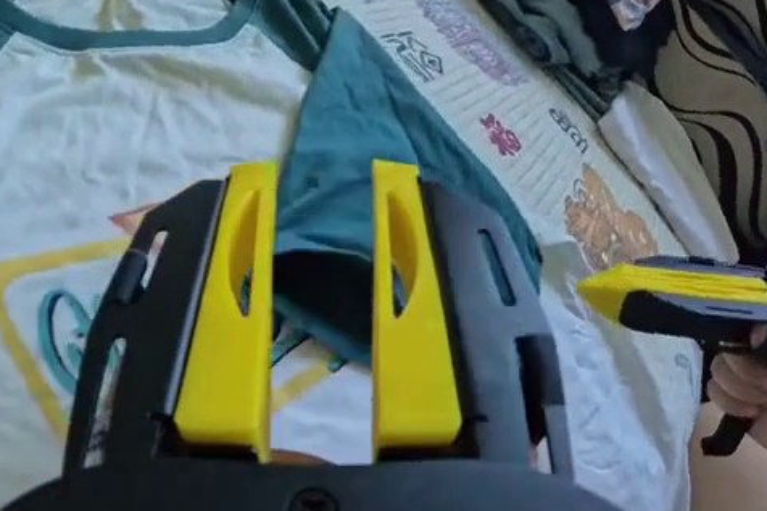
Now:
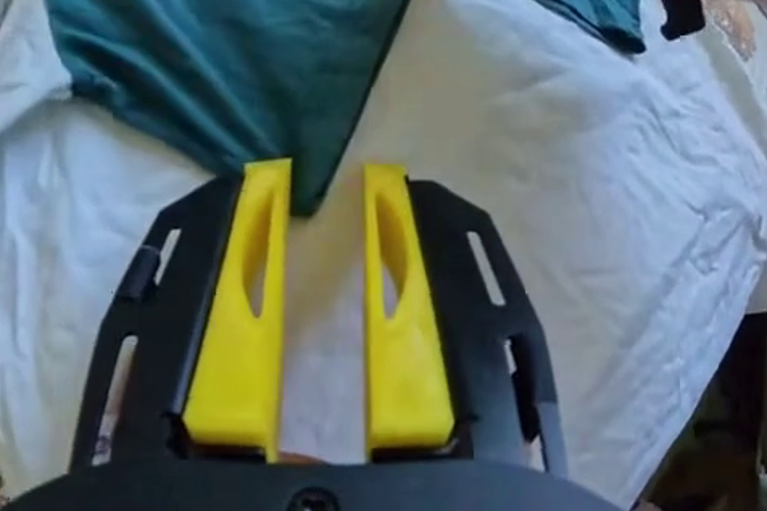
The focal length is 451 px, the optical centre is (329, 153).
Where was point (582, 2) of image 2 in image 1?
hidden
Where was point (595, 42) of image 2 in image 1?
hidden
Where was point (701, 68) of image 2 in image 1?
[602, 388]
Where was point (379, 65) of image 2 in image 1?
out of view
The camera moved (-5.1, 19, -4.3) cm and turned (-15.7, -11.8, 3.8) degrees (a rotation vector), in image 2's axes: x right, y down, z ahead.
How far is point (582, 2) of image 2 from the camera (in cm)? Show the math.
Match in image 1: hidden, so can't triangulate
Estimated depth ~ 33.5 cm
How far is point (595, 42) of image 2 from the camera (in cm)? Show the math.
Match in image 1: hidden, so can't triangulate
Estimated depth ~ 31.9 cm
